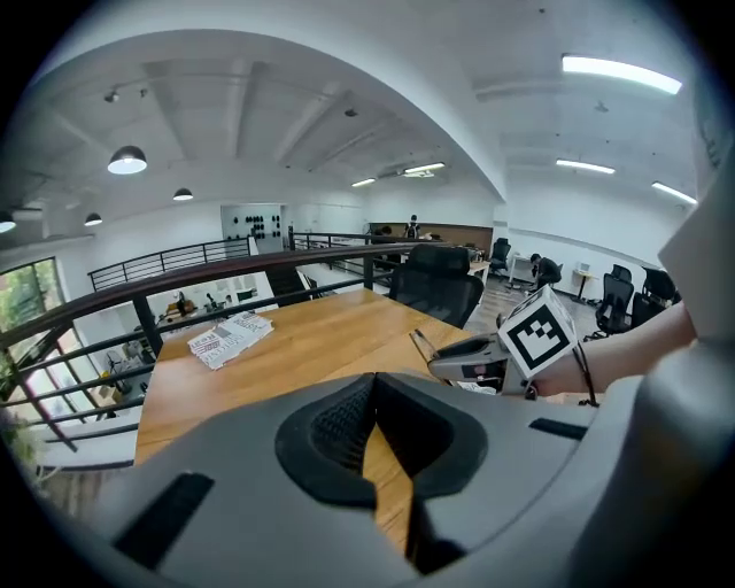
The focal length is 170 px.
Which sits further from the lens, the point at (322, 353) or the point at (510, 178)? The point at (510, 178).
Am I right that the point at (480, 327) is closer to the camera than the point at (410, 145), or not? Yes.
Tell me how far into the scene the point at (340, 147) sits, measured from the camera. 13.0 ft.
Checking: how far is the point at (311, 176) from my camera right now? 18.9 ft.
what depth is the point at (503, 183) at 10.5 ft.
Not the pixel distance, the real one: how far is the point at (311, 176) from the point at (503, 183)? 20.7 ft.
